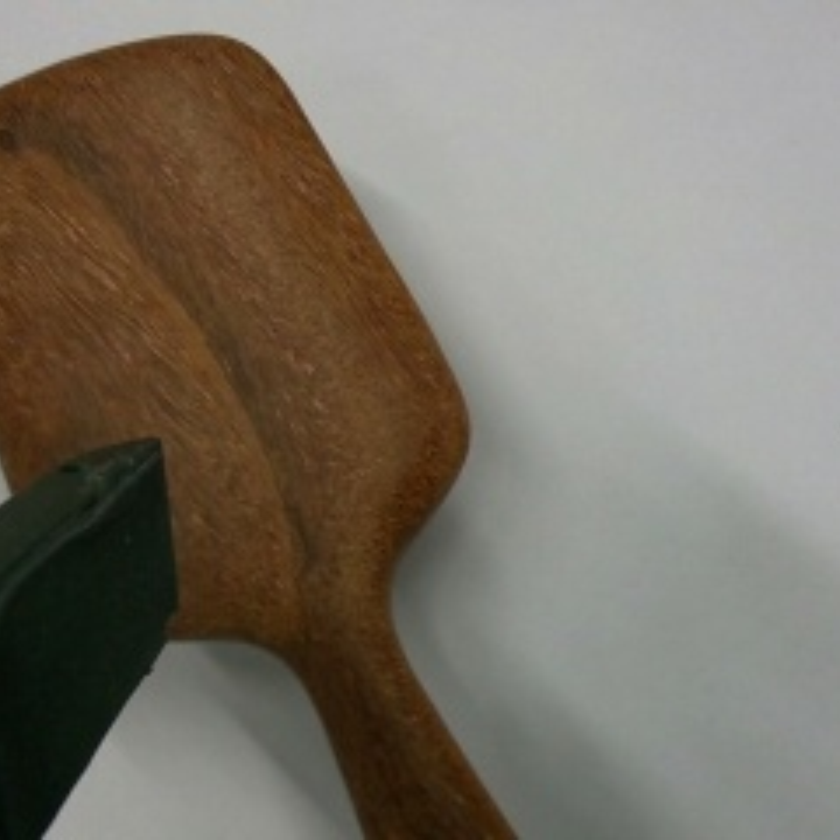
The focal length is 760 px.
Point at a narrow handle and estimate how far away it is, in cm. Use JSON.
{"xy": [421, 796], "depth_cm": 11.9}
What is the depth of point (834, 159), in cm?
21.5
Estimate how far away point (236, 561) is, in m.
0.128
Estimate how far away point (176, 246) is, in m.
0.145
